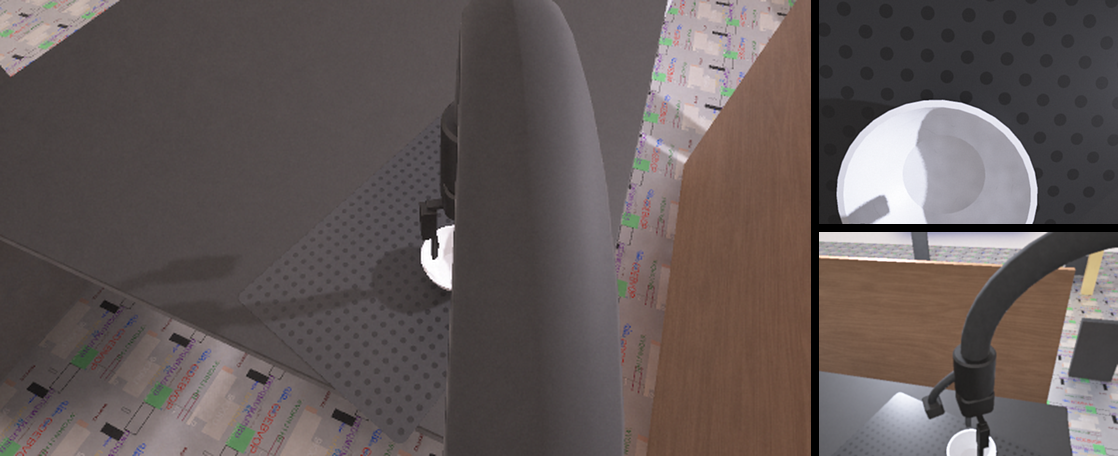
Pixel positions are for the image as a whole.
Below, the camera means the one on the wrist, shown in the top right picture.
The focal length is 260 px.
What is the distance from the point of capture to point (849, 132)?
0.15 meters

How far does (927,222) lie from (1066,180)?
0.284 ft

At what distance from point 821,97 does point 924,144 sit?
63 millimetres

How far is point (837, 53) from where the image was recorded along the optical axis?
0.484 ft

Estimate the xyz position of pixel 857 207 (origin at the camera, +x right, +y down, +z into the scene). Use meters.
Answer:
(-0.055, 0.047, 0.130)

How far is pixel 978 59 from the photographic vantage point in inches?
5.84

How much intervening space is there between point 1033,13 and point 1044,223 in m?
0.12

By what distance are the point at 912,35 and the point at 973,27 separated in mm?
34

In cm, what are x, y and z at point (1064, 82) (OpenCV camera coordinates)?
(5.5, -1.7, 15.0)

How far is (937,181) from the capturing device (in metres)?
0.15

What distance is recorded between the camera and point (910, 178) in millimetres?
153

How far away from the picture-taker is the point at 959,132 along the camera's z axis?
5.76 inches

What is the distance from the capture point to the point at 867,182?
0.14m

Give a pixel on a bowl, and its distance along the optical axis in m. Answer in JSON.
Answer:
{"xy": [938, 189], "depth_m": 0.153}

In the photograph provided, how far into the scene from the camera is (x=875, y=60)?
0.15m
